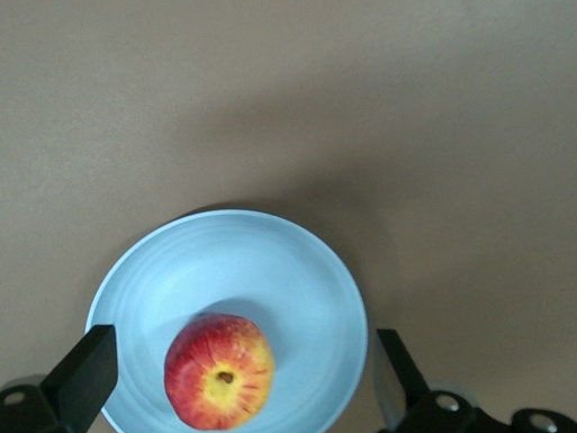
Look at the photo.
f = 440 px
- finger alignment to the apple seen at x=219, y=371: left: 24 millimetres, down: 62 millimetres
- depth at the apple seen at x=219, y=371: 273 millimetres
